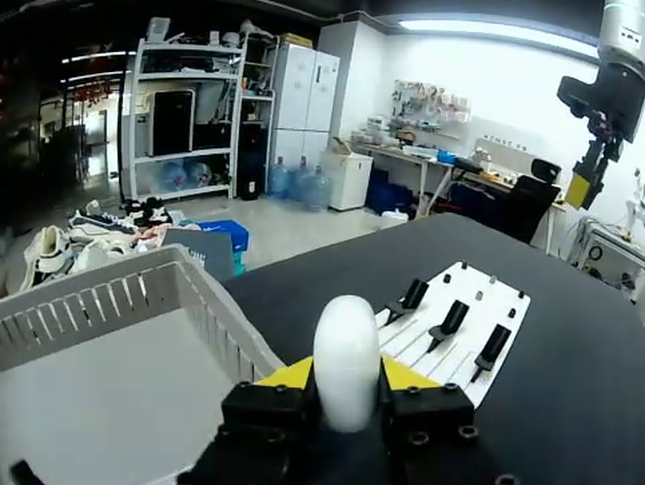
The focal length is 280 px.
Which would the camera see as farther away: the surface at (357, 66) or the surface at (453, 246)?
Answer:
the surface at (357, 66)
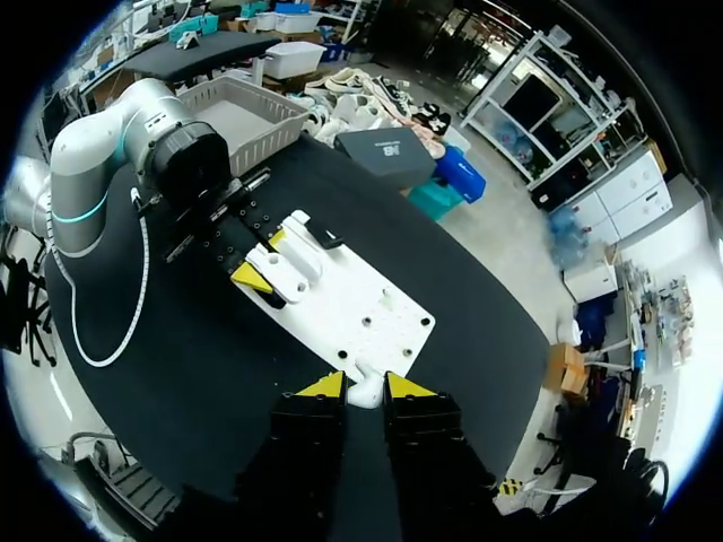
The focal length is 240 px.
Which would the camera see as farther away: the surface at (440, 197) or the surface at (200, 355)?
Answer:
the surface at (440, 197)
